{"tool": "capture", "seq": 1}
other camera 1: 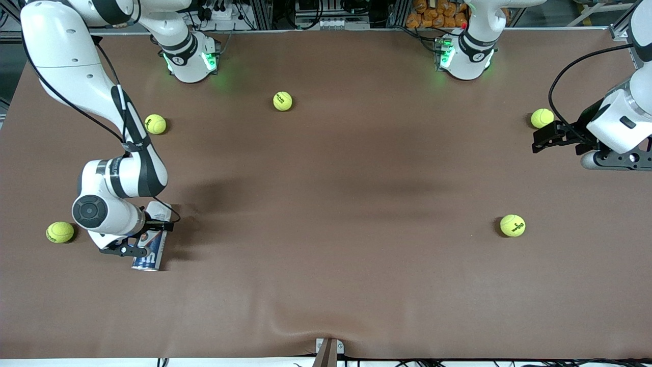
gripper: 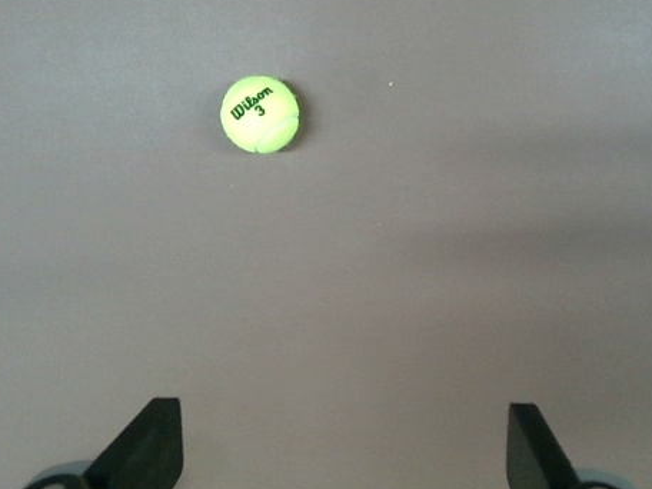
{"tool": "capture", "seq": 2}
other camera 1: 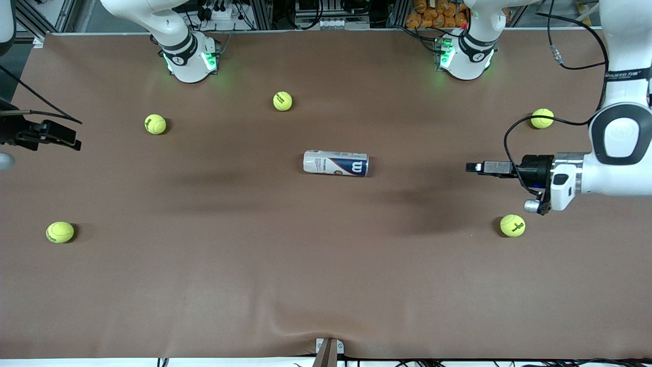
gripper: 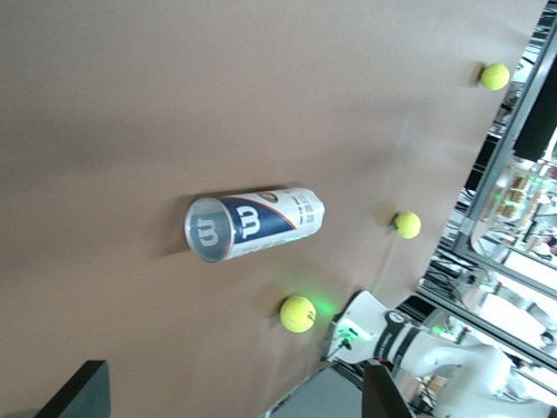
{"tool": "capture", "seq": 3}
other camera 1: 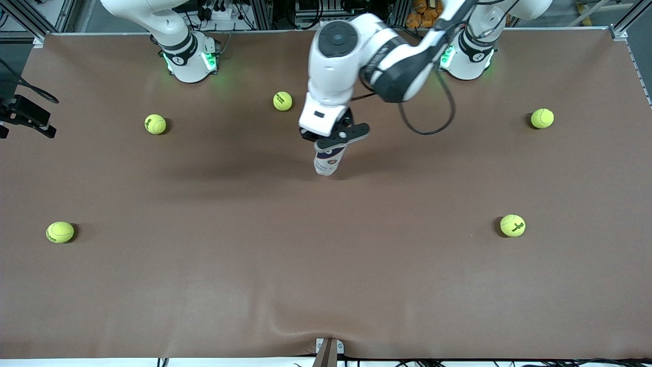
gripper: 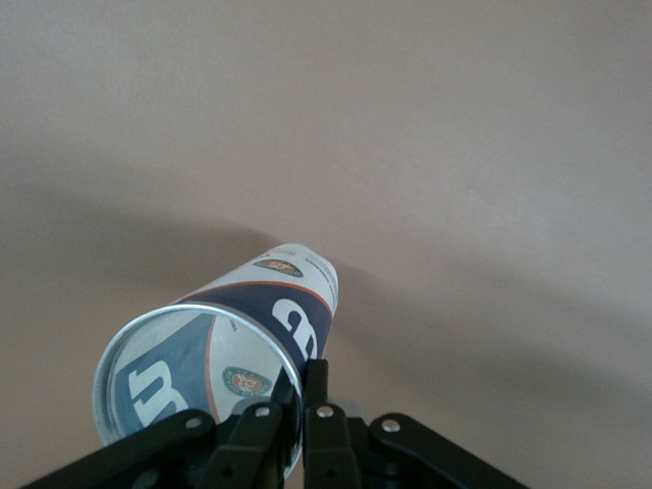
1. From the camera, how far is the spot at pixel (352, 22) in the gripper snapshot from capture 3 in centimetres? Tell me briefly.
Estimated at 37.6 cm.
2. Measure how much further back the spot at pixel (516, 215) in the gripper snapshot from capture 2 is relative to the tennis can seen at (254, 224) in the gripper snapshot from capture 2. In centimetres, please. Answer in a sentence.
The spot at pixel (516, 215) in the gripper snapshot from capture 2 is 177.4 cm farther back.
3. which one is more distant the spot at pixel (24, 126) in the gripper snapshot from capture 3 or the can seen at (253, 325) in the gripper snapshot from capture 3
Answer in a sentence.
I think the spot at pixel (24, 126) in the gripper snapshot from capture 3.
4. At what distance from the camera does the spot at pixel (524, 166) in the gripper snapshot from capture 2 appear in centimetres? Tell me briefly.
219.9 cm or so.
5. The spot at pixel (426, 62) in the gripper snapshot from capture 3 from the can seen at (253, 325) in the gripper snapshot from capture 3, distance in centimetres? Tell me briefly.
34.8 cm or so.
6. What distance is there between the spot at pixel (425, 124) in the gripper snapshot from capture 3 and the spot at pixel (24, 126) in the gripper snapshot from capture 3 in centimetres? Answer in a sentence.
That's roughly 38.7 cm.
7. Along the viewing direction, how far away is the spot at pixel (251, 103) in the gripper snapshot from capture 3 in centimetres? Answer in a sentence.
It's about 38.2 cm away.
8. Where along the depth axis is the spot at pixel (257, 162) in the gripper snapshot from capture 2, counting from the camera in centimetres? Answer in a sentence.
It's about 57.6 cm away.
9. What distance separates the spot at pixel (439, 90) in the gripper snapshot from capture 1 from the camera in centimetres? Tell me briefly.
Around 51.7 cm.
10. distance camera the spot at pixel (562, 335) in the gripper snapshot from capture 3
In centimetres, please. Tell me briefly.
About 45.4 cm from the camera.
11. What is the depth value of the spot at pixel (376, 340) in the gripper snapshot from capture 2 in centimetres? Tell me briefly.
Depth: 107.5 cm.
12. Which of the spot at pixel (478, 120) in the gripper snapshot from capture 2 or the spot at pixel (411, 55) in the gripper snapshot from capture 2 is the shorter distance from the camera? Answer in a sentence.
The spot at pixel (411, 55) in the gripper snapshot from capture 2 is closer.
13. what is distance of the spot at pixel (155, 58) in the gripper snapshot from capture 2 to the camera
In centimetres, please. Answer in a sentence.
I'd estimate 38.9 cm.
